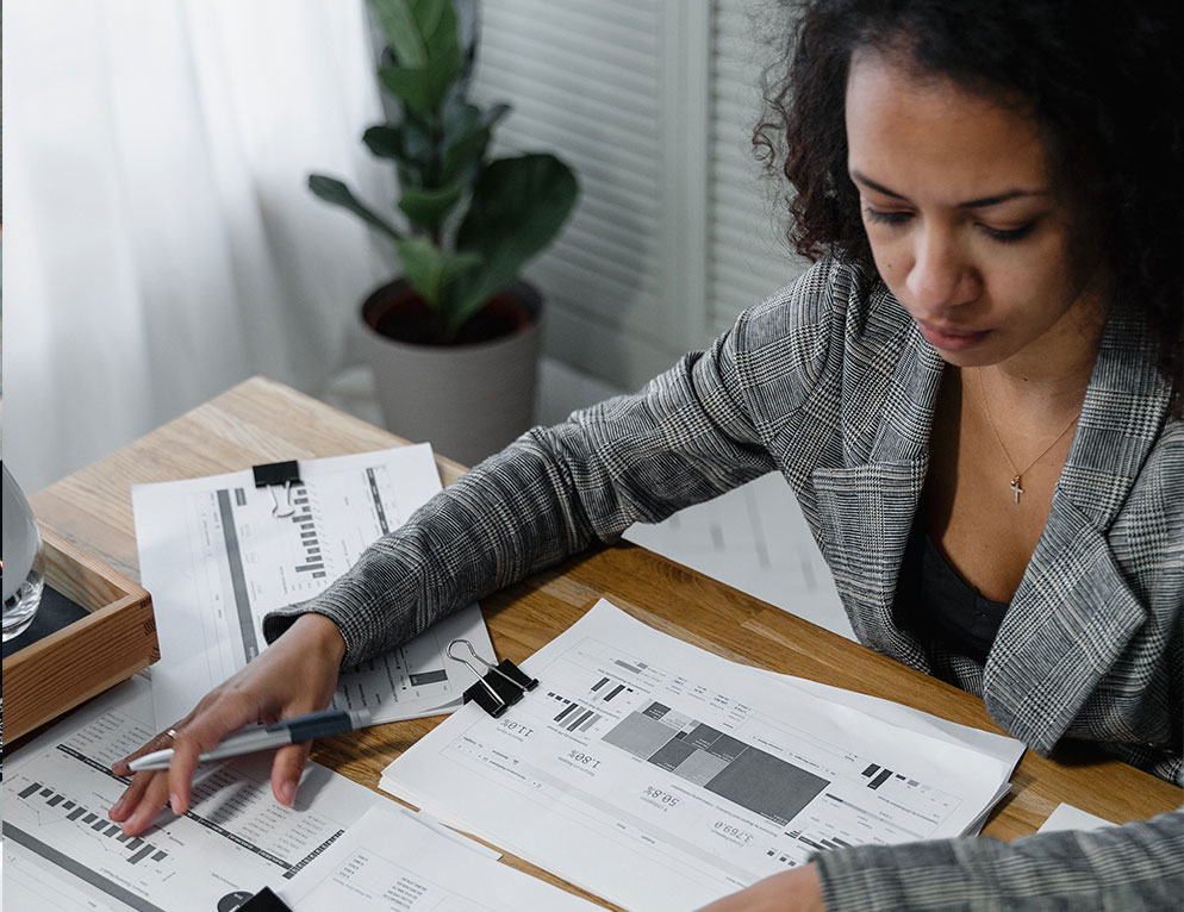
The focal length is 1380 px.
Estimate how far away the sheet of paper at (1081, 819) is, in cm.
97.4
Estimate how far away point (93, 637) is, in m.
1.063
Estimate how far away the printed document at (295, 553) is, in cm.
124.8
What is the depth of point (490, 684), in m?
1.084
